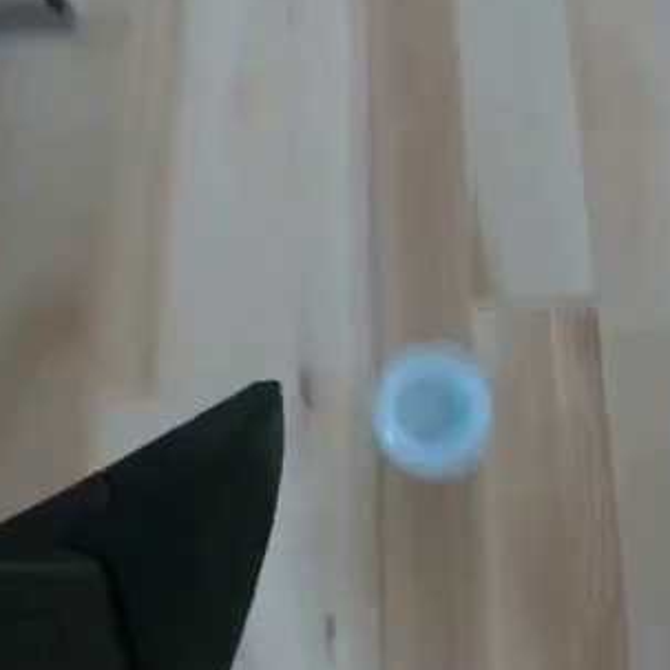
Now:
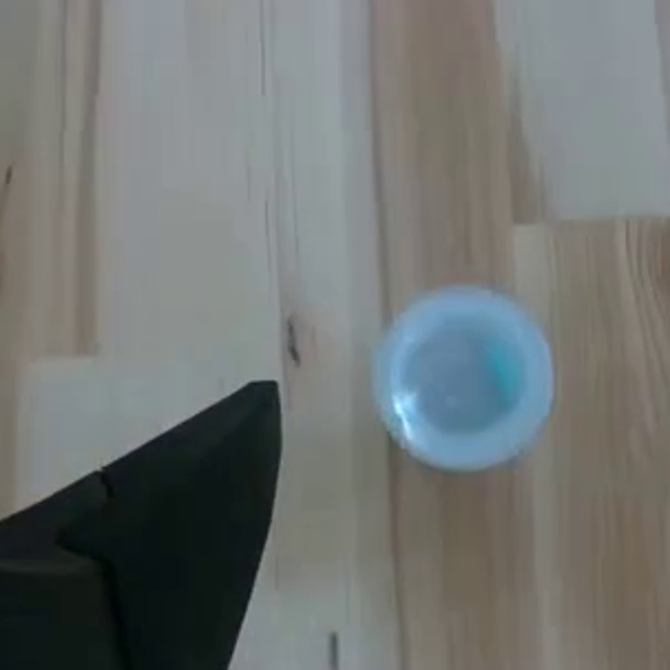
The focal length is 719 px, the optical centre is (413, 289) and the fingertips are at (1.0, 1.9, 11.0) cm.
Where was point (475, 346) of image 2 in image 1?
[442, 386]
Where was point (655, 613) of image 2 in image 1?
[574, 596]
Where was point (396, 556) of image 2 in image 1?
[380, 552]
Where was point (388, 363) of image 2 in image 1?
[378, 399]
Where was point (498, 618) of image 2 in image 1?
[456, 601]
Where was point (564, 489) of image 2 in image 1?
[508, 503]
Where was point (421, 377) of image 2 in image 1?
[405, 406]
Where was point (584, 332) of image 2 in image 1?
[525, 385]
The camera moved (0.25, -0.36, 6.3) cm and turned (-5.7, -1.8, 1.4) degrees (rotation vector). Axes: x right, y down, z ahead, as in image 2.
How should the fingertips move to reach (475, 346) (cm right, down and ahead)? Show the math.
Same point in image 1: (442, 386)
Lens distortion: small
With the camera's turn undone = (442, 386) rotated by (5.7, 1.8, -1.4) degrees = (466, 313)
Shift in y = 313 - 346 = -33 px
Pixels from centre = 313 - 289 = 24 px
Depth = (focal length × move down - pixels from centre × move ahead) / shift = (719 × (-0.36) - 24 × 6.3) / (-33) = (-258.84 - 151.2) / (-33) = -410.04 / (-33) = 12.4 cm
Right of the camera = (x - centre x) × depth / focal length = (475 - 413) × 12.4 / 719 = 1.1 cm
Down from the camera = (y - centre y) × depth / focal length = (346 - 289) × 12.4 / 719 = 1.0 cm
From the fingertips = (right, down, depth) - fingertips = (1.1, 1.0, 12.4) - (1.0, 1.9, 11.0) = (0.1, -0.9, 1.4) cm
Between the fingers? no
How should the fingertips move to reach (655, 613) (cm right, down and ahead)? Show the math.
Same point in image 1: (574, 596)
Lens distortion: small
With the camera's turn undone = (574, 596) rotated by (5.7, 1.8, -1.4) degrees = (598, 512)
Shift in y = 512 - 613 = -101 px
Pixels from centre = 512 - 289 = 223 px
Depth = (focal length × move down - pixels from centre × move ahead) / shift = (719 × (-0.36) - 223 × 6.3) / (-101) = (-258.84 - 1404.9) / (-101) = -1663.74 / (-101) = 16.5 cm
Right of the camera = (x - centre x) × depth / focal length = (655 - 413) × 16.5 / 719 = 5.6 cm
Down from the camera = (y - centre y) × depth / focal length = (613 - 289) × 16.5 / 719 = 7.4 cm
From the fingertips = (right, down, depth) - fingertips = (5.6, 7.4, 16.5) - (1.0, 1.9, 11.0) = (4.6, 5.5, 5.5) cm
Between the fingers? no
